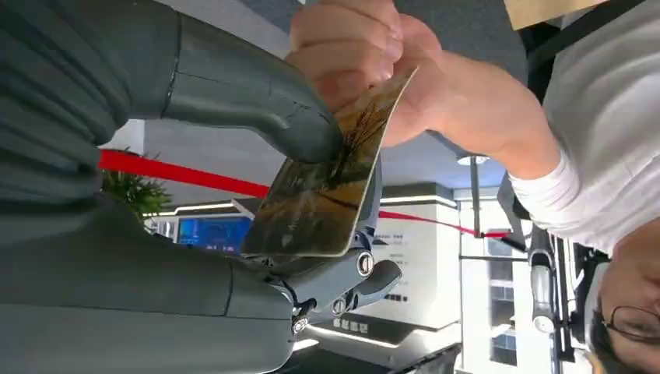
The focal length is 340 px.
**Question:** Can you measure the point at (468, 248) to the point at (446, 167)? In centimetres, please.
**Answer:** around 193.8 centimetres

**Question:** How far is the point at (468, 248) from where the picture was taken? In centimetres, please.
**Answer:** around 574.1 centimetres

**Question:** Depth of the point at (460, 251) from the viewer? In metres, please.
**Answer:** around 5.803 metres

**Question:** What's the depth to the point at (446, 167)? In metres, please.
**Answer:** around 4.545 metres

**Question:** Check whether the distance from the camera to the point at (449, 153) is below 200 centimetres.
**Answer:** no

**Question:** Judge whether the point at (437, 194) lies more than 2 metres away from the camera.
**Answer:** yes

